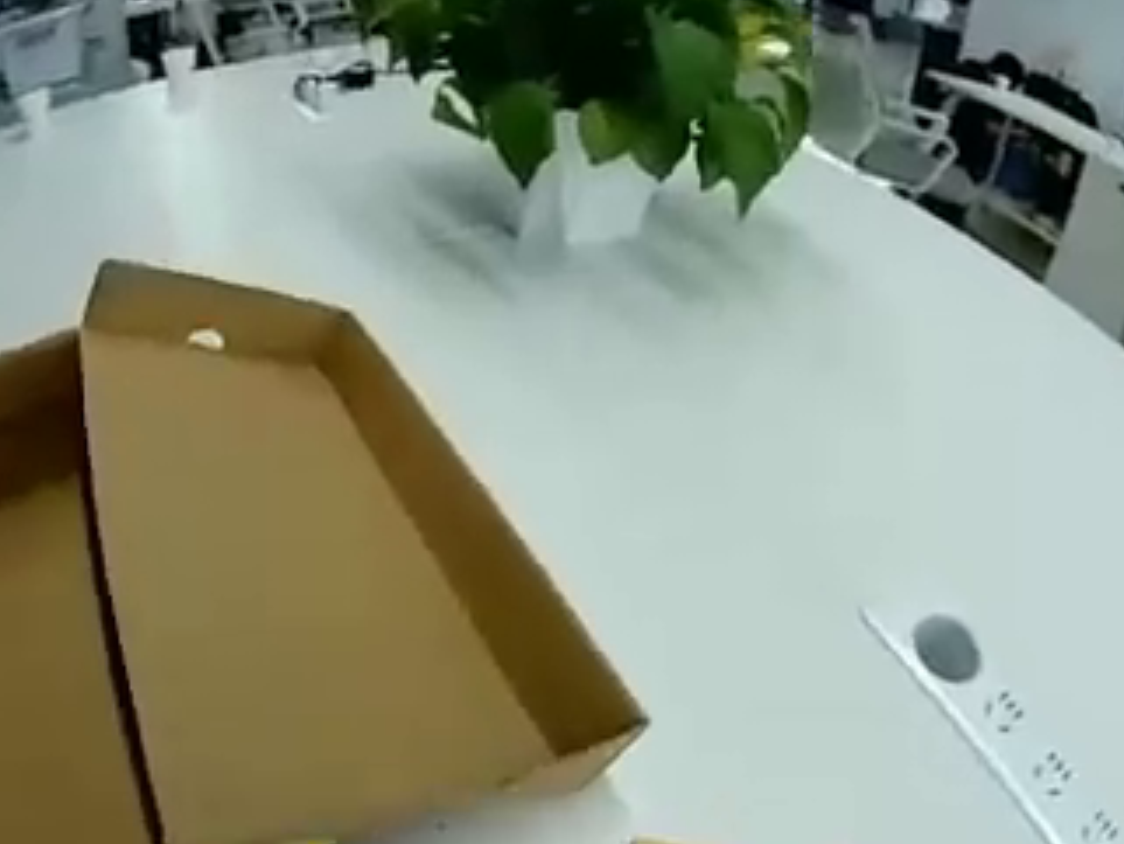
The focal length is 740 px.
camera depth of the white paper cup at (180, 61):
113.1 centimetres
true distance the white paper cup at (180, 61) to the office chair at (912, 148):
231.3 centimetres
